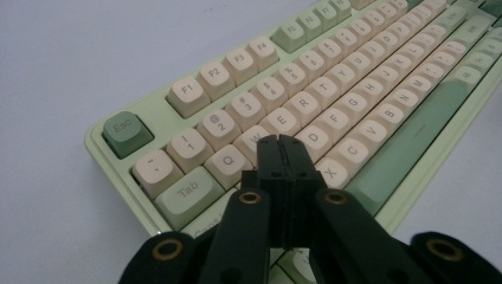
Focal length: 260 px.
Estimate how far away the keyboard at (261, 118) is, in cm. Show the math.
Physical span ≈ 23.0 cm
Edges: (97, 122), (477, 113)
Span in the image = √((477 - 97)² + (122 - 113)²) = 380 px
Distance from the camera = focal length · physical span / span in the image = 260 · 23.0 / 380 = 15.7 cm
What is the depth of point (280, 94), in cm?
14.7
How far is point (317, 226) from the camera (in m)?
0.067
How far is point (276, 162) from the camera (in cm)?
8.4
